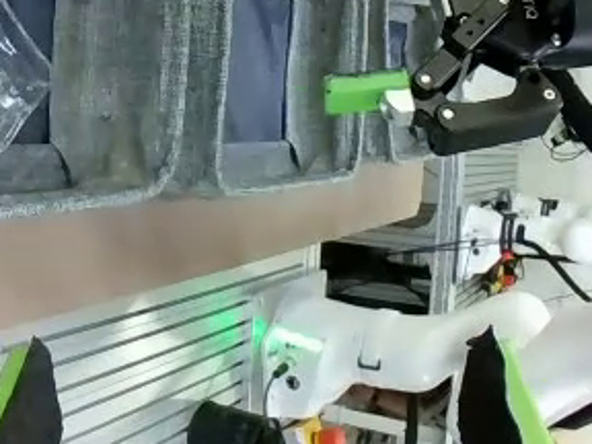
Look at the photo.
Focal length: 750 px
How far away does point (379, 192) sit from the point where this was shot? approx. 106.7 cm
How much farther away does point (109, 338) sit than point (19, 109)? approx. 34.3 cm
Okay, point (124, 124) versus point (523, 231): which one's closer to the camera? point (124, 124)
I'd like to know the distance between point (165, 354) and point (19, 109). approx. 50.1 cm
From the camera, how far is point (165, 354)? approx. 89.2 cm
